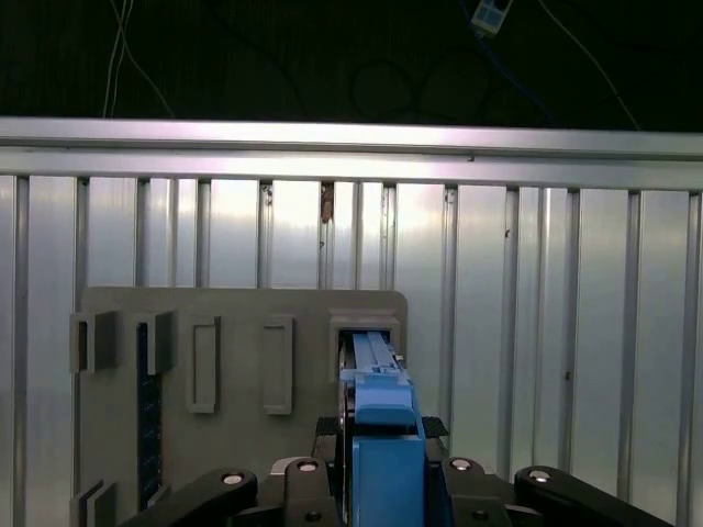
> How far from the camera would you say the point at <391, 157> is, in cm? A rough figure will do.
28cm.
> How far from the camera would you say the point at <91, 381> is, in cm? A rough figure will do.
28cm.
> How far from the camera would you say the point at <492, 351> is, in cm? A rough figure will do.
28cm.
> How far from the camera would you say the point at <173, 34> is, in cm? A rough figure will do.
111cm.
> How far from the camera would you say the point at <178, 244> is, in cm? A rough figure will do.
28cm.
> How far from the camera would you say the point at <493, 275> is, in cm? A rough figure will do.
28cm.
